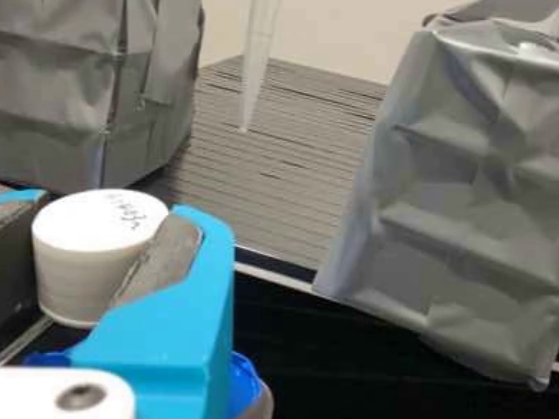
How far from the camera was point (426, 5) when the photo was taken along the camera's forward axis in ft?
2.354

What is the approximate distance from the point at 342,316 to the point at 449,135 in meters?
0.114

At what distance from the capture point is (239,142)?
17.04 inches

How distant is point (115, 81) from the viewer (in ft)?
0.903

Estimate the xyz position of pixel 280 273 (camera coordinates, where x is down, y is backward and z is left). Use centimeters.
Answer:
(2.9, -28.8, -0.1)

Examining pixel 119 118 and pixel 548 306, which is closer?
pixel 548 306

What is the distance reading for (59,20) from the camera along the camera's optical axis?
27.0 centimetres

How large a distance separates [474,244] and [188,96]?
0.194m

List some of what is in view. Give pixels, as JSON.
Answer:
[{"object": "small white cap", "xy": [99, 234]}, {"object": "blue shoulder", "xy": [236, 392]}]

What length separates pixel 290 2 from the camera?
76.3 centimetres

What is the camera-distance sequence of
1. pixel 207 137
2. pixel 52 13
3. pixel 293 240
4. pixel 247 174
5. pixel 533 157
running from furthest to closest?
pixel 207 137
pixel 247 174
pixel 293 240
pixel 52 13
pixel 533 157

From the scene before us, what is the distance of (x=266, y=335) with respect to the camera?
1.019 ft

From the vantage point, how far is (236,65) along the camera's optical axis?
684 mm

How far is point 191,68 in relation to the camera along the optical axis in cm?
34.7

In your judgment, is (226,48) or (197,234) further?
(226,48)

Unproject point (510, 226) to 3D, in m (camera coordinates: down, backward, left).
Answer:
(0.006, -0.221, -0.081)

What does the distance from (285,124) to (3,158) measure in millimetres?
248

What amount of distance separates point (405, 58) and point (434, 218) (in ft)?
0.195
